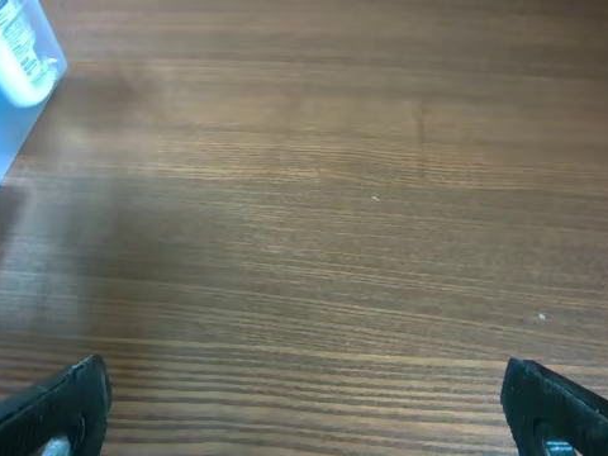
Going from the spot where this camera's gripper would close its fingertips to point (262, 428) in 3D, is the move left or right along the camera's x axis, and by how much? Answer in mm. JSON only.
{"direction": "left", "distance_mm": 22}

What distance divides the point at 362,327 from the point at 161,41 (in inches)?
13.72

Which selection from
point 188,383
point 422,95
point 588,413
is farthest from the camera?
point 422,95

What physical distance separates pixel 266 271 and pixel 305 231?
0.037 meters

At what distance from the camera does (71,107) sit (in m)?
0.346

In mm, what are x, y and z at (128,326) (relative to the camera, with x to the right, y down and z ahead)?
(-95, 53, 225)

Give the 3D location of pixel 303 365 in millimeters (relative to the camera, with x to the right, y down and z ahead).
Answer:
(0, 70, 208)

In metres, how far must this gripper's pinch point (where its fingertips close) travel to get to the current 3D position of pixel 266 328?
0.130

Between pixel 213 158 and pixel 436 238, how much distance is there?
16.6 centimetres

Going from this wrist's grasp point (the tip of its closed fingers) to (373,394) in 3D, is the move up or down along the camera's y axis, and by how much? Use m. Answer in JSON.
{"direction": "down", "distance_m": 0.046}

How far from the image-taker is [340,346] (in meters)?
0.214

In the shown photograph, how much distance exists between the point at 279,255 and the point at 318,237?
2.7cm

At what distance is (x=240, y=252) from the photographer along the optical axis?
0.826 feet

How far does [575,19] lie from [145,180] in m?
0.451

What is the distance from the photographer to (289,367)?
0.208m

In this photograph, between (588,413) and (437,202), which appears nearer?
(588,413)

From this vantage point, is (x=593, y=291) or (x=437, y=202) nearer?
(x=593, y=291)

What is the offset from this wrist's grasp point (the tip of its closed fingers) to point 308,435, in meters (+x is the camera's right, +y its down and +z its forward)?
(-0.001, 0.061, 0.094)

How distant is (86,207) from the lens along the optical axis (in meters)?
0.279

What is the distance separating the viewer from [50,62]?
31.3cm

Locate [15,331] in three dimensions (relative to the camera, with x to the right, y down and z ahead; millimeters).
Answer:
(-156, 56, 225)

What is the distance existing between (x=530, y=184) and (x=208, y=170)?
0.225 metres

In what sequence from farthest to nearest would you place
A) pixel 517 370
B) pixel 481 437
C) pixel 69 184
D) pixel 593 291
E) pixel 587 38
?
1. pixel 587 38
2. pixel 69 184
3. pixel 593 291
4. pixel 481 437
5. pixel 517 370

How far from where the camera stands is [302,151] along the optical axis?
304 mm

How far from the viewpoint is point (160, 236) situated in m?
0.262

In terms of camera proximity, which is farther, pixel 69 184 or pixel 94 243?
pixel 69 184

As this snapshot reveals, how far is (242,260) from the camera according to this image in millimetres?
249
